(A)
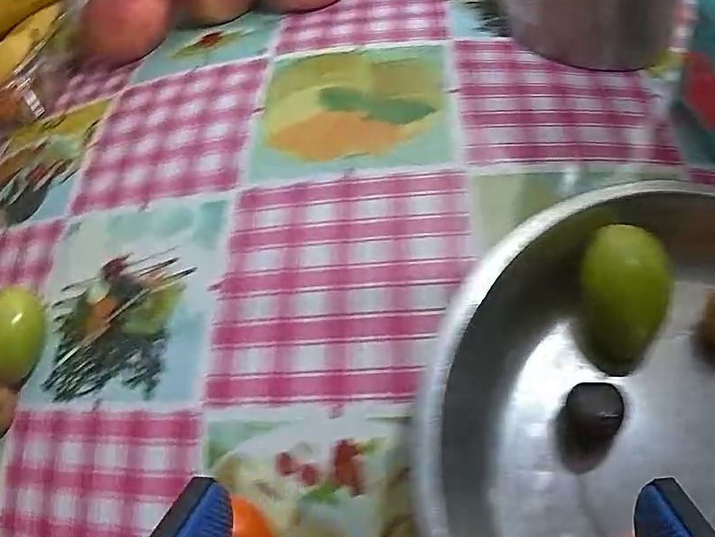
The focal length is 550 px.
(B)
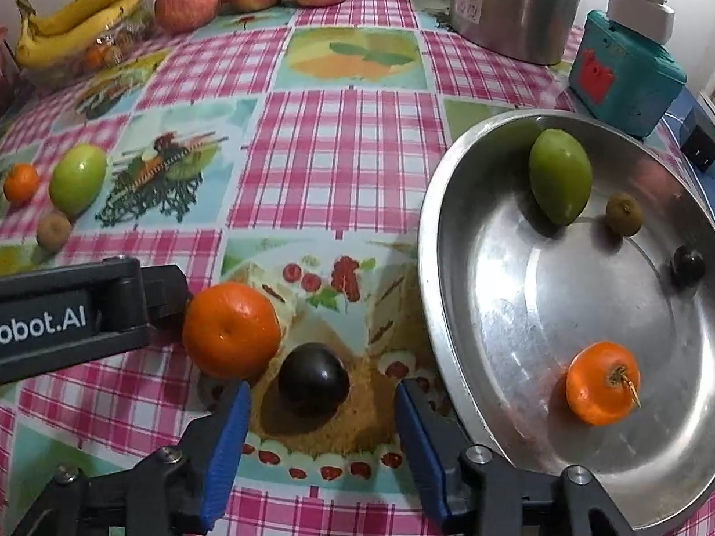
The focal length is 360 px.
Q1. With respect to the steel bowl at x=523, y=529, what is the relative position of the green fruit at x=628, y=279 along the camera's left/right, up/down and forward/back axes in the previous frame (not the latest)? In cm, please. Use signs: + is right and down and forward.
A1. (+4.2, -9.5, +0.7)

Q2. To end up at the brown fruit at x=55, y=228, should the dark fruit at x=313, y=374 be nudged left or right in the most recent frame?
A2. left

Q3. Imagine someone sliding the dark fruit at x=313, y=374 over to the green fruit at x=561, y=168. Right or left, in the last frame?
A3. right

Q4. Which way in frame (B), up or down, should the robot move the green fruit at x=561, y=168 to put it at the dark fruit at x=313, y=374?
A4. down

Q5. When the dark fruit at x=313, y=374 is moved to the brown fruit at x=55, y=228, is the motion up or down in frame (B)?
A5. up

